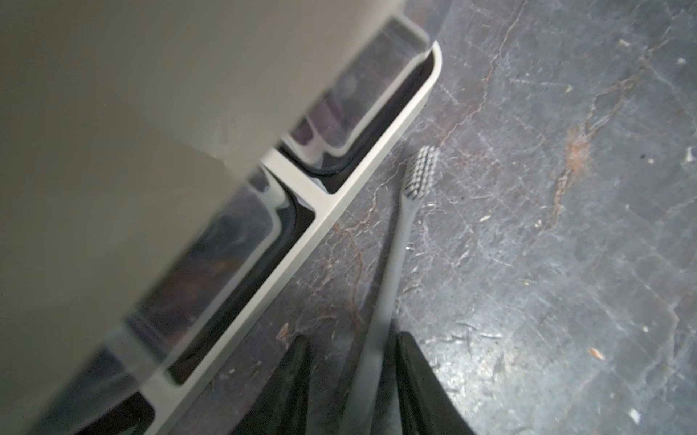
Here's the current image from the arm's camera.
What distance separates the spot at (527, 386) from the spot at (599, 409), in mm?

30 millimetres

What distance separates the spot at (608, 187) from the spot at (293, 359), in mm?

152 millimetres

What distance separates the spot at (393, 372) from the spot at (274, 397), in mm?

51 millimetres

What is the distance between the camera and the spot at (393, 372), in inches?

3.8 inches

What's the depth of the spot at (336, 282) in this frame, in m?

0.101 metres

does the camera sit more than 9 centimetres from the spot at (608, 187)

Yes

